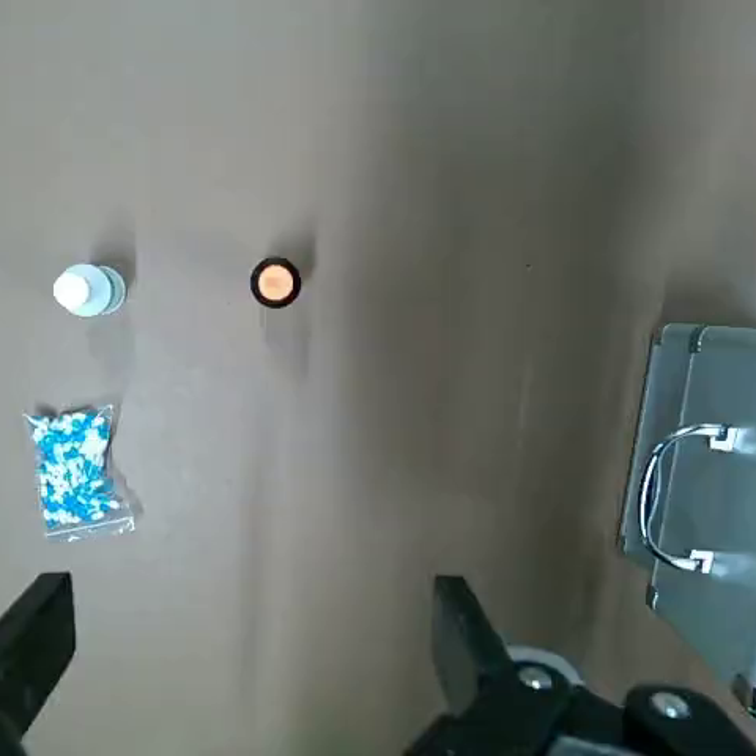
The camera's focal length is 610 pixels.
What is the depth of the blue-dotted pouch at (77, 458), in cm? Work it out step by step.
Actual span: about 13.1 cm
Edge pixels: (70, 413), (91, 535)
Apparent span = sqrt((91 - 70)^2 + (535 - 413)^2) = 124 px
Distance = focal length * actual span / apparent span = 610 * 13.1 / 124 = 64.4 cm
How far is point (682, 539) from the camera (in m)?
0.487
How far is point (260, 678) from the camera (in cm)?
66.9
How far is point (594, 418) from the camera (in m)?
0.635
